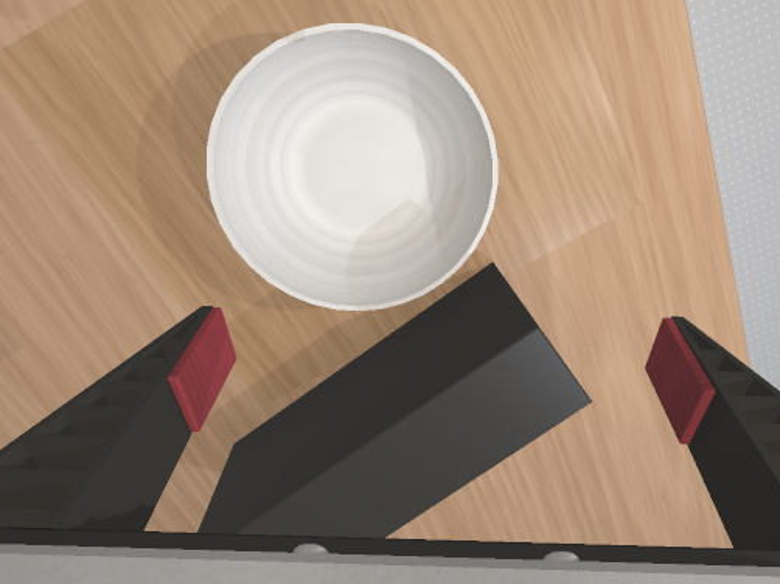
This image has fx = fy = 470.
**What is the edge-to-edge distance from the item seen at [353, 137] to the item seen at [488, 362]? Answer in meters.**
0.024 m

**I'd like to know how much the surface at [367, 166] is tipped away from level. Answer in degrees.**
0°

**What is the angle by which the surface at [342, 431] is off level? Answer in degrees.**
90°

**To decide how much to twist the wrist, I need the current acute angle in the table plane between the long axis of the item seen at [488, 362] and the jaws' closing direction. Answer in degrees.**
36°

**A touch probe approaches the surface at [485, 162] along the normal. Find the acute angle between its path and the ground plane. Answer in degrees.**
31°

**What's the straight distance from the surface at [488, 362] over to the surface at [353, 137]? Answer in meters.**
0.152 m

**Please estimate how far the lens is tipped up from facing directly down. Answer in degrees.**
23°

